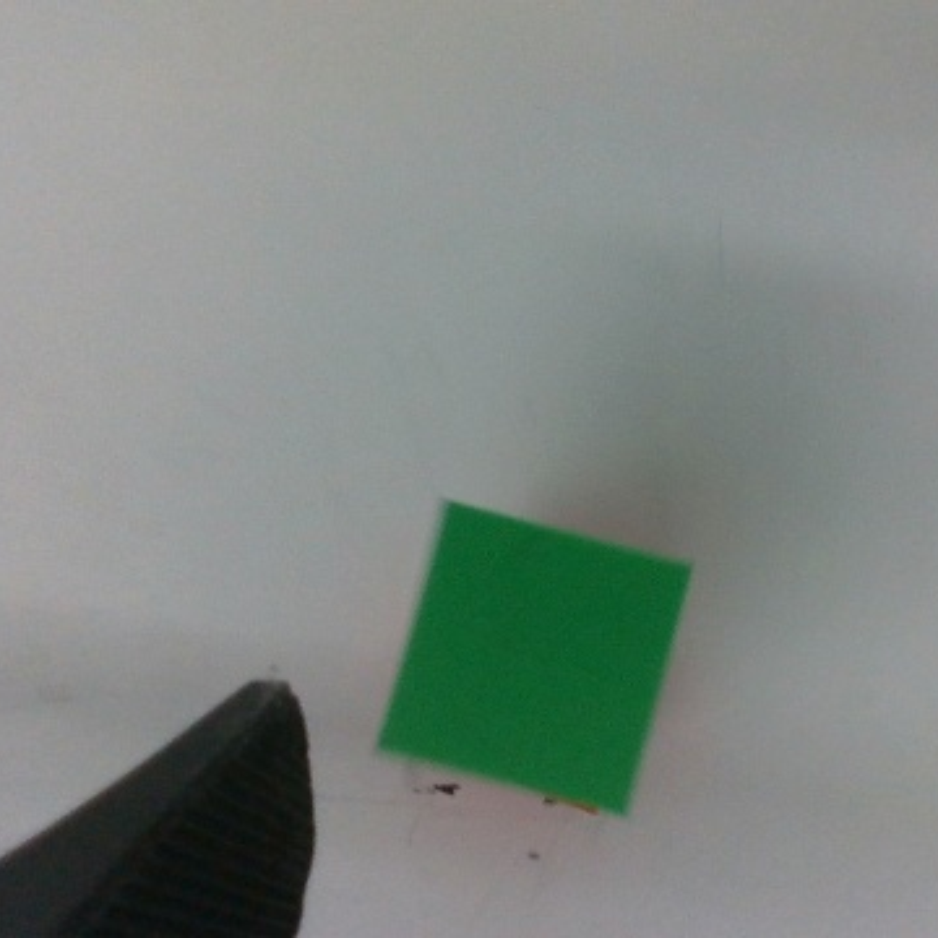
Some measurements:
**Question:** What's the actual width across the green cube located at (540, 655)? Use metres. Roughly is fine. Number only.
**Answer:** 0.04

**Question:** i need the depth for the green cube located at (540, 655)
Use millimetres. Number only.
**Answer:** 201

